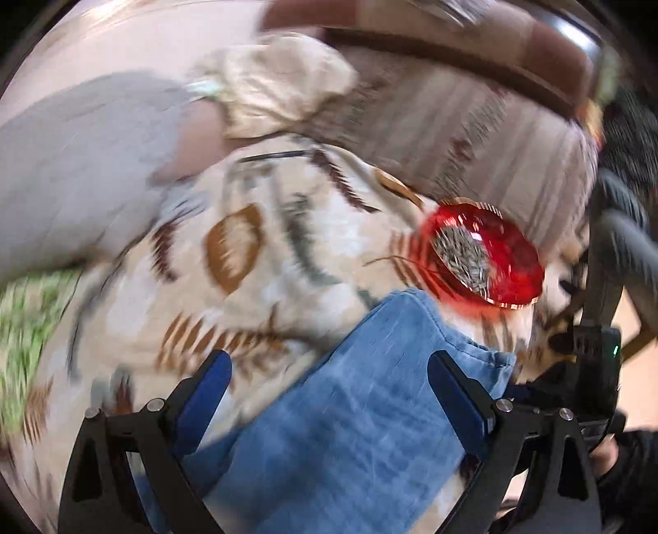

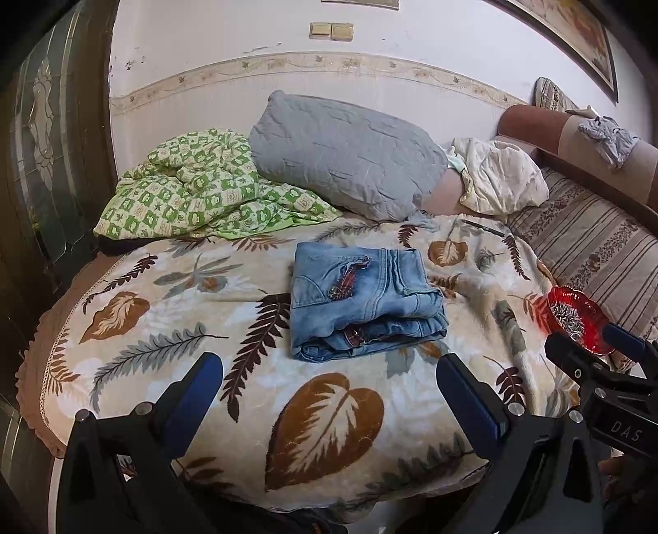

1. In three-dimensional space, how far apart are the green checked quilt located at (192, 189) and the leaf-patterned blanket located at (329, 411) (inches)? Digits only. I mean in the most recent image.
24.5
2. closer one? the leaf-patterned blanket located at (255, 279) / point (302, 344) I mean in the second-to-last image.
point (302, 344)
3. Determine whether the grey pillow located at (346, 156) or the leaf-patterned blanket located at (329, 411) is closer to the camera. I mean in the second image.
leaf-patterned blanket
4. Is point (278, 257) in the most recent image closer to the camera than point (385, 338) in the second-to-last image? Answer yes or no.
no
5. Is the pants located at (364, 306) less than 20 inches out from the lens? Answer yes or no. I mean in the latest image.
yes
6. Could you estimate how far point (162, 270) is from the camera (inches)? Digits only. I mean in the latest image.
18.2
